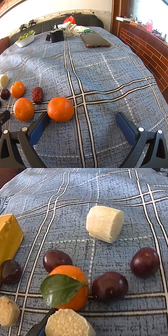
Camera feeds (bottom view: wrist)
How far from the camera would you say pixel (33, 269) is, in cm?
15.5
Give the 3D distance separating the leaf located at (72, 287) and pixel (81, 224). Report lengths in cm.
10.8
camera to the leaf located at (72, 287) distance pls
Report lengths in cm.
9.1
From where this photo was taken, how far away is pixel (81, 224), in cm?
18.1
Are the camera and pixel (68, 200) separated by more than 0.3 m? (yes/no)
no
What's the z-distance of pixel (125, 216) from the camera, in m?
0.169
